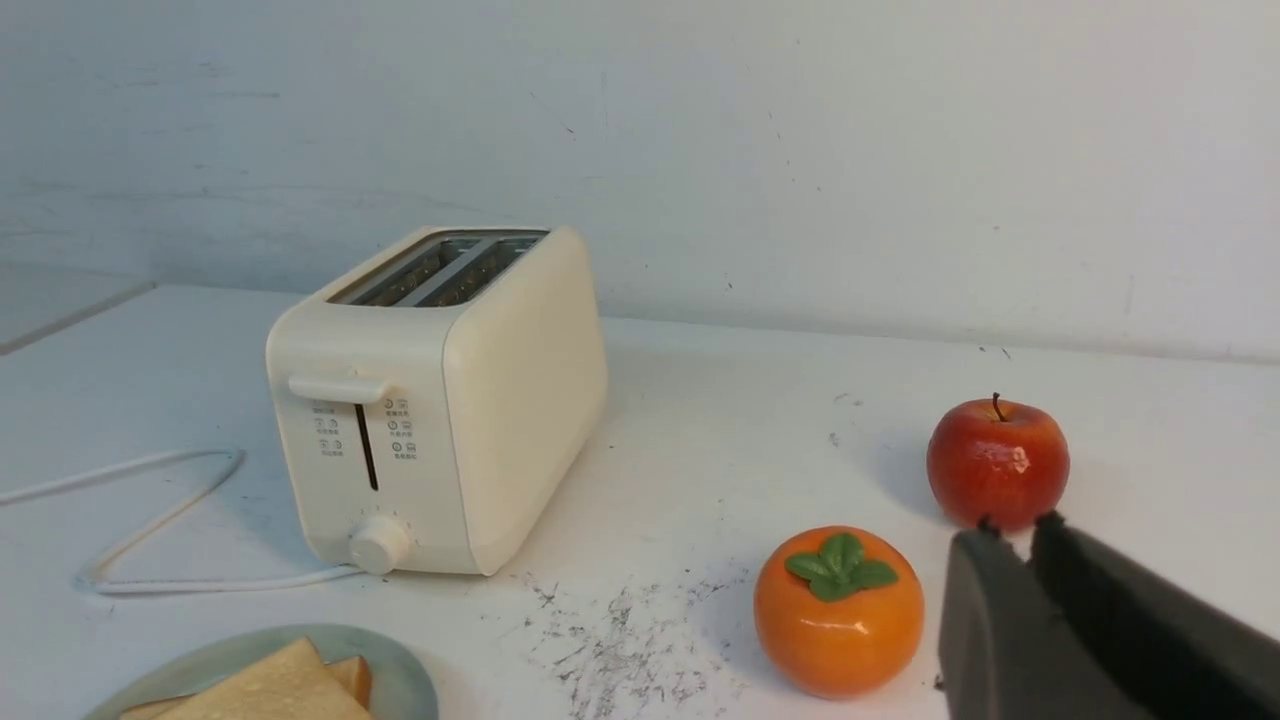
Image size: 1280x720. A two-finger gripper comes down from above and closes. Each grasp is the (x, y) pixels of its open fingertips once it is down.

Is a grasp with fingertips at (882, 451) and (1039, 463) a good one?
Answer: No

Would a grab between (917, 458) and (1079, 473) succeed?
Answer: Yes

